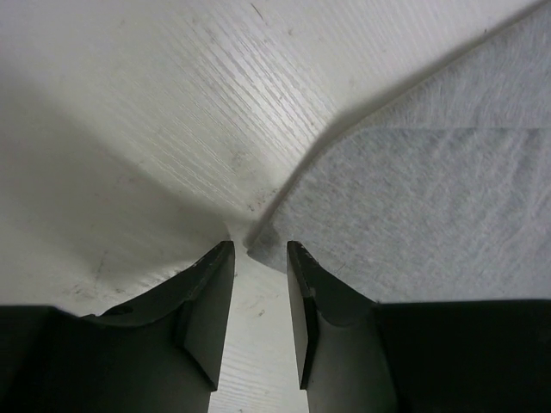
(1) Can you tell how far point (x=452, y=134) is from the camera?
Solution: 7.2 in.
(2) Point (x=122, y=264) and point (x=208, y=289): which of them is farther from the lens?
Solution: Point (x=122, y=264).
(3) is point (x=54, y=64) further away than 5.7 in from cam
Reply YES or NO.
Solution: NO.
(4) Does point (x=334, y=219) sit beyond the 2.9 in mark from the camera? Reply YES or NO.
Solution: YES.
